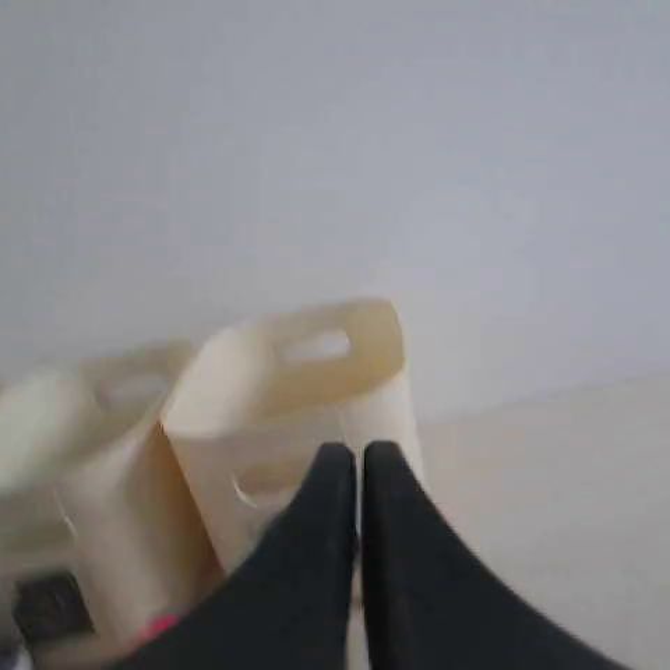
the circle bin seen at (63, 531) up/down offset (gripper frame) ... 227 millimeters down
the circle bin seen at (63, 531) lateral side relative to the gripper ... left
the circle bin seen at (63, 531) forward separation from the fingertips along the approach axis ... 277 millimeters
